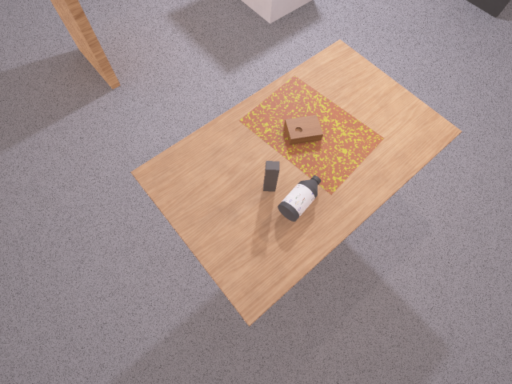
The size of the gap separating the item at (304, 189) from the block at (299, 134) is 0.144 meters.
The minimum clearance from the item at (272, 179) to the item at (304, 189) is 0.043 meters.
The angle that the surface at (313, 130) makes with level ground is 0 degrees.
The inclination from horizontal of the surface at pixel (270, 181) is 90 degrees.
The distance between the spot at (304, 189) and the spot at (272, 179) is 0.097 meters.
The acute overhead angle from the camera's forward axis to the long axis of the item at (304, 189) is 37 degrees.
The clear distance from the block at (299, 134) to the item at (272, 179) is 0.154 meters.
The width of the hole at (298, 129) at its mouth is 0.023 meters.
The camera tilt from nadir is 25 degrees.
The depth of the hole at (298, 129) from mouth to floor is 0.008 meters.
